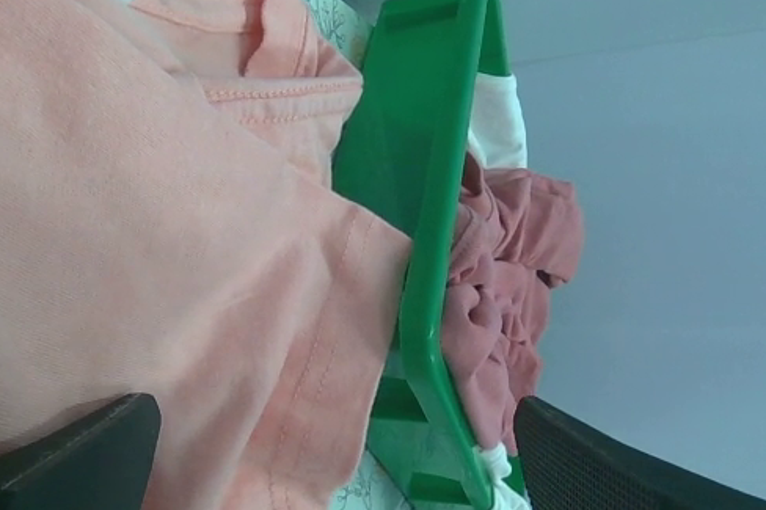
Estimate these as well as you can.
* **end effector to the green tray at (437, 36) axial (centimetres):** 21
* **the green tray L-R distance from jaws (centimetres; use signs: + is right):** 5
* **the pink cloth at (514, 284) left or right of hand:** right
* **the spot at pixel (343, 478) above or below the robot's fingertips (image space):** below
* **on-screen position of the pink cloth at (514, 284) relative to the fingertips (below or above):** above
